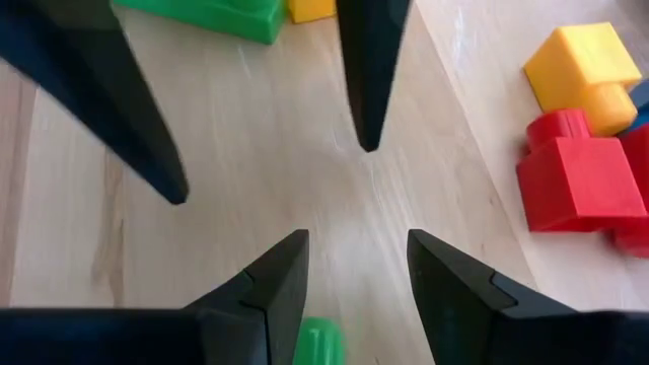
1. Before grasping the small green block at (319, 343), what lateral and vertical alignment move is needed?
left: 1.3 cm, down: 4.7 cm
